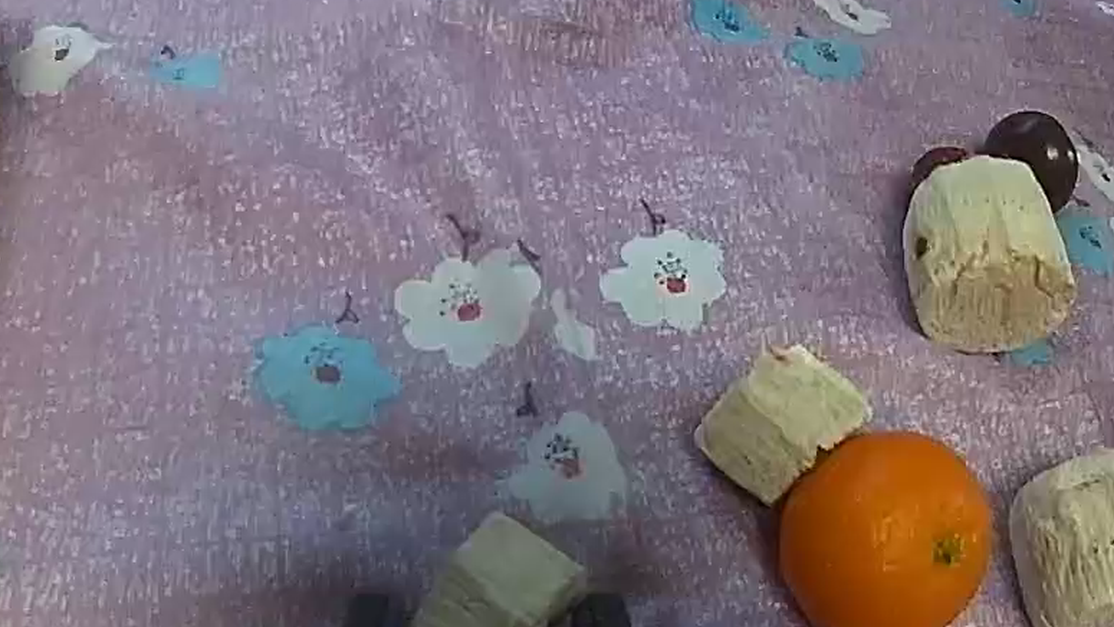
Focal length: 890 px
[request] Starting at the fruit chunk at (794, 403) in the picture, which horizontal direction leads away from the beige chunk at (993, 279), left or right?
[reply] left
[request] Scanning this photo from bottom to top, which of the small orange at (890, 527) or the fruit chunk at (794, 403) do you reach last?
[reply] the fruit chunk
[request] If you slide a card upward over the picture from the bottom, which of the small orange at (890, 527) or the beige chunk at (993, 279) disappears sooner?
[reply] the small orange
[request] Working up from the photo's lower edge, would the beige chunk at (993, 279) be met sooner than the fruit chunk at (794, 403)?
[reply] no
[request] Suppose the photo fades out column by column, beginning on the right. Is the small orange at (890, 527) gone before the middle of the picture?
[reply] yes
